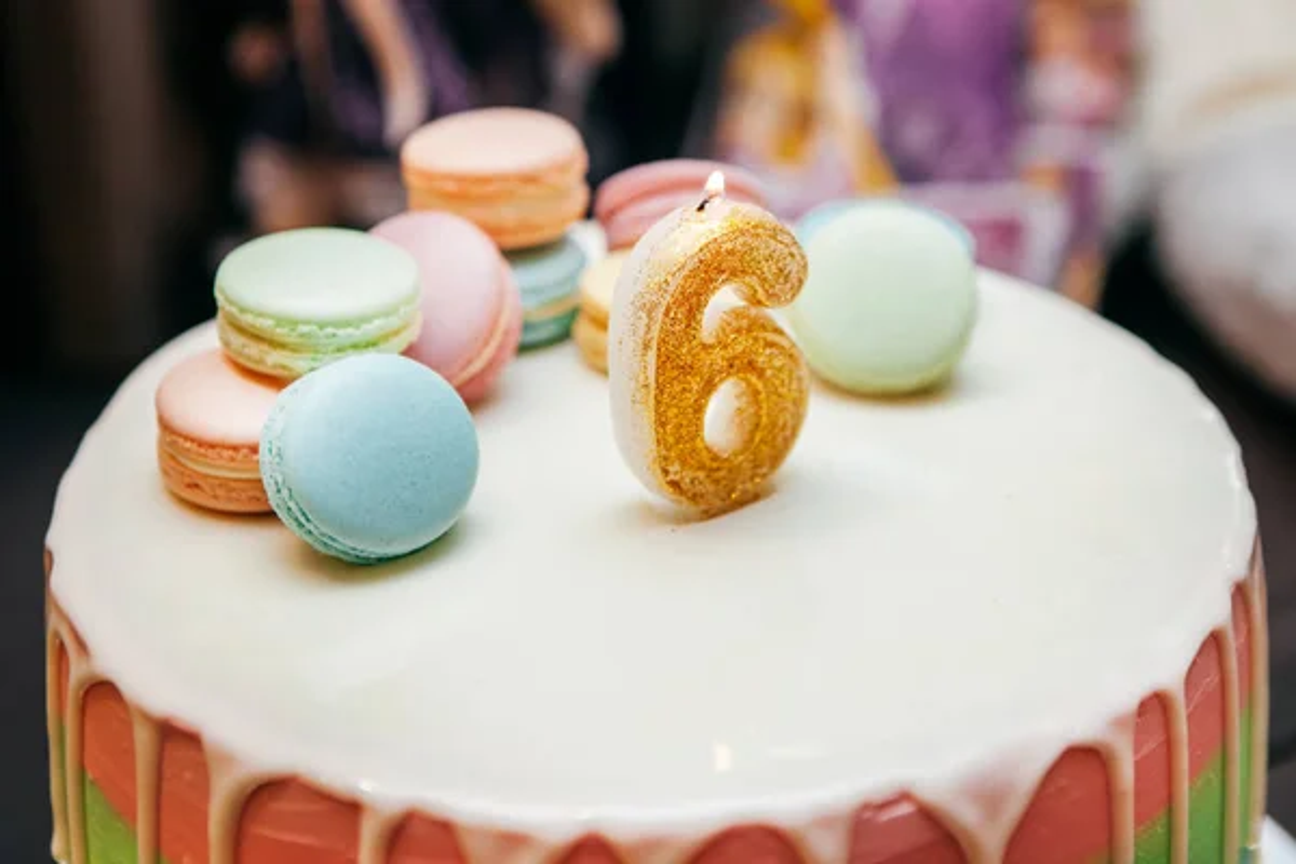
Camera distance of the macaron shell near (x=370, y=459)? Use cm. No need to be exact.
50 centimeters, roughly.
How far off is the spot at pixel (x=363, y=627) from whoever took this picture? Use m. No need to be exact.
0.49 meters.
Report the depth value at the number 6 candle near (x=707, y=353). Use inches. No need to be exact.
I'd estimate 20 inches.
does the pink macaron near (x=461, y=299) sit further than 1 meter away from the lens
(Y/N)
N.
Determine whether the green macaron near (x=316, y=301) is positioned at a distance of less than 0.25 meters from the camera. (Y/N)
N.
